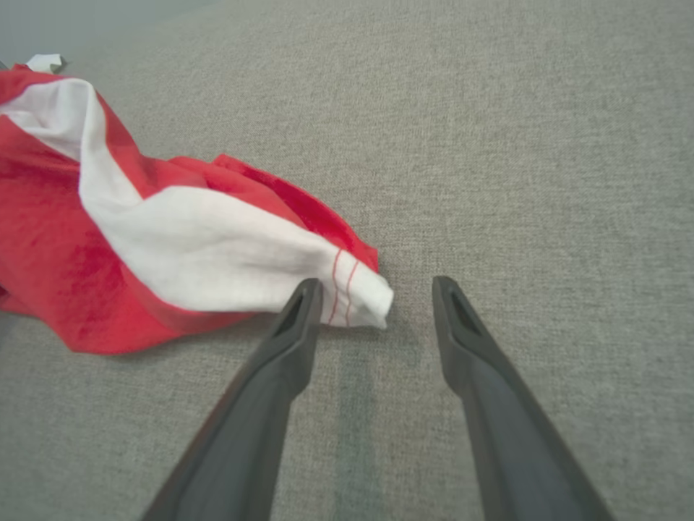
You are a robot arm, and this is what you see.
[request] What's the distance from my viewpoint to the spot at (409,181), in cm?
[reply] 13.6
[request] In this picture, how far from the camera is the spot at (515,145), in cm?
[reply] 12.9
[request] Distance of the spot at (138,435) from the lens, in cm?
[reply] 12.9
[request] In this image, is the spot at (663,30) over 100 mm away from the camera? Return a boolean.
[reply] true
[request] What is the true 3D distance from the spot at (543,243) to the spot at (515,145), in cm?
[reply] 4.2
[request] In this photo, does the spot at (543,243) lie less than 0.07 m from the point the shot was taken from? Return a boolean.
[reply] false
